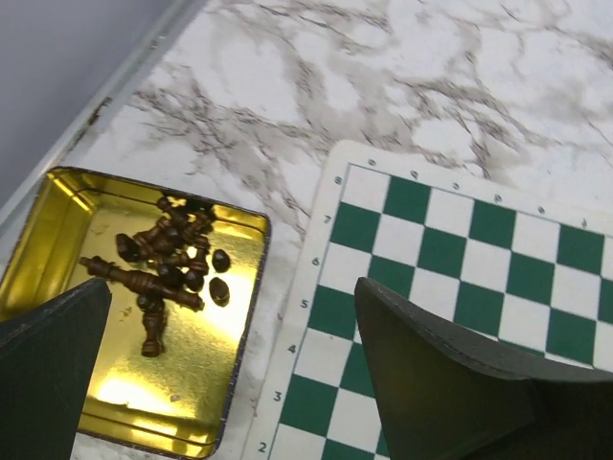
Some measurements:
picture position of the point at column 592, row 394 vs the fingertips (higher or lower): Lower.
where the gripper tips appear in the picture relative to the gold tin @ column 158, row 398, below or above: Above.
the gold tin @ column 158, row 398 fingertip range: 19.9 cm.
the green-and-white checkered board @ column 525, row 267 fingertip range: 30.1 cm.
